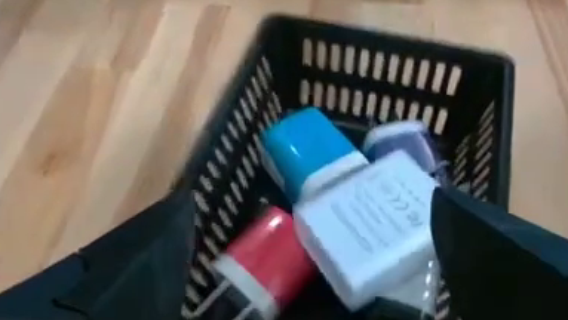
Say which is more distant from the camera: the spot at (276,62) or the white charger block seen at (377,233). Answer in a sentence.
I'd go with the spot at (276,62).
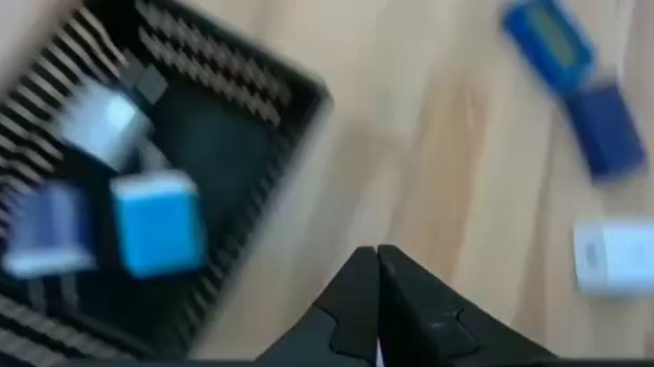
Say which is more distant from the camera: the spot at (155,190) or the spot at (485,240). Answer in a sentence.
I'd go with the spot at (485,240).
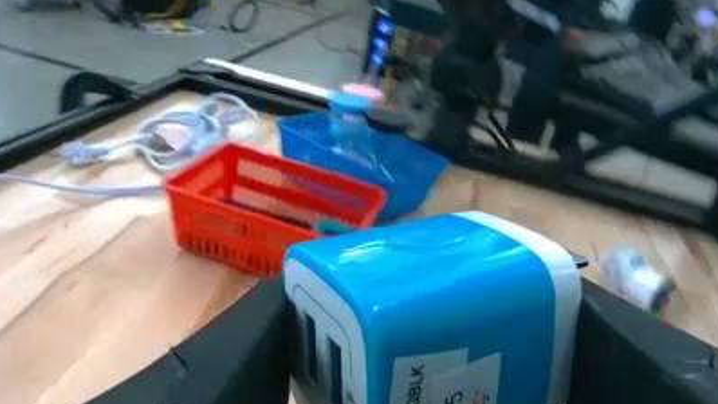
Say which is more distant from the camera: the spot at (574,85) or the blue charger block seen at (433,345). Answer in a sentence.
I'd go with the spot at (574,85).
